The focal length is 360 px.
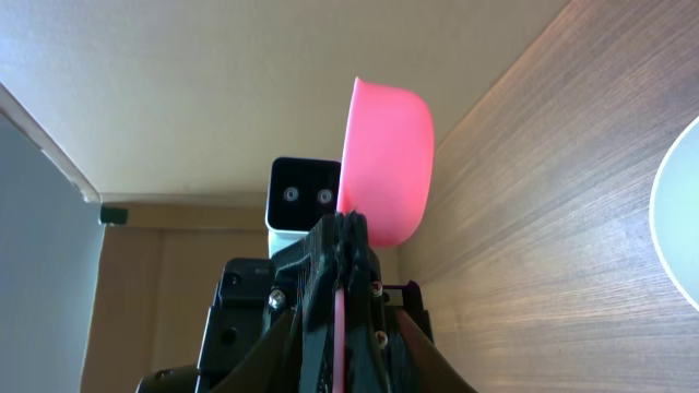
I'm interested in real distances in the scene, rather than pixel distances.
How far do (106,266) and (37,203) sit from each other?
0.204 m

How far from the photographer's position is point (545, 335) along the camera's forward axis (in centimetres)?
47.3

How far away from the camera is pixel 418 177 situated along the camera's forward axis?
0.134 meters

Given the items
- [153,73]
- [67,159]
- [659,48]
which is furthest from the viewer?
[67,159]

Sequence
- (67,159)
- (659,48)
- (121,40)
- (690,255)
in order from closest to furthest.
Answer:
(690,255) → (659,48) → (121,40) → (67,159)

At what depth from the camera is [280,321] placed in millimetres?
81

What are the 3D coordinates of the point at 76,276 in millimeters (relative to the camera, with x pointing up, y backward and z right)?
(-184, -798, -612)

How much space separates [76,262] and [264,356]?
0.956m

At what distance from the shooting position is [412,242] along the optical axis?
89.2 centimetres

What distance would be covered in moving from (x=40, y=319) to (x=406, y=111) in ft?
2.973

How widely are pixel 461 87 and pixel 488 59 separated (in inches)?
2.59

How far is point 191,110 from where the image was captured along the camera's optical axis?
1.926 ft

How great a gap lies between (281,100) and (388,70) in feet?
0.585

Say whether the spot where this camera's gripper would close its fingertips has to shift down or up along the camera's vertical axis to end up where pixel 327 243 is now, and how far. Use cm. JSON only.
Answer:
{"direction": "up", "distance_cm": 2.2}

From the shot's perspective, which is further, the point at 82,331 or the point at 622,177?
the point at 82,331

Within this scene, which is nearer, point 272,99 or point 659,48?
point 659,48

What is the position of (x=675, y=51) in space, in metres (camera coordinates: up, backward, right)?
(0.137, -0.334, 0.313)

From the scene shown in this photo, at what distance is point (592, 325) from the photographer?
0.408 metres

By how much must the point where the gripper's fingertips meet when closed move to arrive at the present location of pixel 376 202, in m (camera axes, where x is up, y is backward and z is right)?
(0.032, -0.039, 0.012)

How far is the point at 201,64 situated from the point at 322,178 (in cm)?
39.8

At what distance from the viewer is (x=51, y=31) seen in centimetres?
43.3

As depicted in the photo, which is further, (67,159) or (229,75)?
(67,159)

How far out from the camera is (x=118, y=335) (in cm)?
79.9

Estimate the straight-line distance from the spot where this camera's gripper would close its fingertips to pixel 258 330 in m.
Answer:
0.074

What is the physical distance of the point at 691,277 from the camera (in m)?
0.238

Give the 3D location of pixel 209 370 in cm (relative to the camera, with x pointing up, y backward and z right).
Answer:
(-7.1, -14.3, -5.6)

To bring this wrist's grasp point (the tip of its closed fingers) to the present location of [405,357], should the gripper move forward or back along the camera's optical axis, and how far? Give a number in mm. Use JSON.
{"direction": "back", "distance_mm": 22}
